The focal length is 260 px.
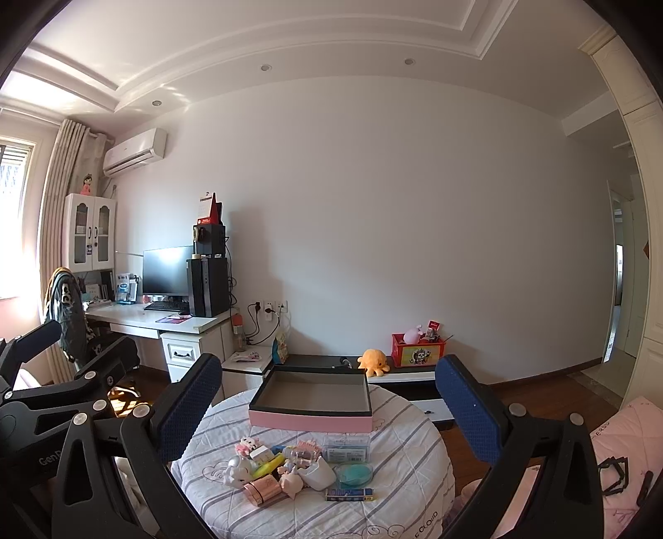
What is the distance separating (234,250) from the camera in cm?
176.1

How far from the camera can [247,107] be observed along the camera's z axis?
1.660 meters

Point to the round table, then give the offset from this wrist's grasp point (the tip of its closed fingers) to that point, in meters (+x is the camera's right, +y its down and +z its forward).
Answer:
[414, 452], offset (0.178, 0.305, 0.285)

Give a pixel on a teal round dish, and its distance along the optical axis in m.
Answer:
(353, 474), 0.349 m

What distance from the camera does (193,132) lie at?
171.7 cm

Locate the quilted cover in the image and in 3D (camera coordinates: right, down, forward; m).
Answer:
(398, 489), at (0.123, 0.352, 0.319)

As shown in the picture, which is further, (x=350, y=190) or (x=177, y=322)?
(x=350, y=190)

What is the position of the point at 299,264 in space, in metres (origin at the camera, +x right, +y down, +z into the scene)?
(-0.187, -0.134, 1.732)

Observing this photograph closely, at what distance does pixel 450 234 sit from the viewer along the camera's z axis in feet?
5.360

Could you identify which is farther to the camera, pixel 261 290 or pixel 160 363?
pixel 160 363

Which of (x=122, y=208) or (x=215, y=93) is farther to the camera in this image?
(x=122, y=208)

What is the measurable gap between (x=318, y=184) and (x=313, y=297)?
30.93 inches

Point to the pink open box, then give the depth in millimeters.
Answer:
(311,421), 508 millimeters

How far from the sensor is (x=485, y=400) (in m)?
0.071

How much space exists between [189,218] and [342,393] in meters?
1.783

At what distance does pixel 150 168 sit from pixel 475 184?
2789mm

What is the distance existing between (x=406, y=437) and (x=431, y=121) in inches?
79.89

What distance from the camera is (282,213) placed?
171.5 centimetres

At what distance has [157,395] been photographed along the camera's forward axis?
1628 mm

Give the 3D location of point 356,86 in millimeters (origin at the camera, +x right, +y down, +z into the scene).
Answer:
(233, -1562, 1574)

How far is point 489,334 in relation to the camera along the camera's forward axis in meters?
1.659

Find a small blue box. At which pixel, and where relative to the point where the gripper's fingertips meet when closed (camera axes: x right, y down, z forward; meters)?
(350, 494), offset (0.038, 0.308, 0.184)

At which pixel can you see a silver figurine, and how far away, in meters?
[237, 467], 0.330 meters
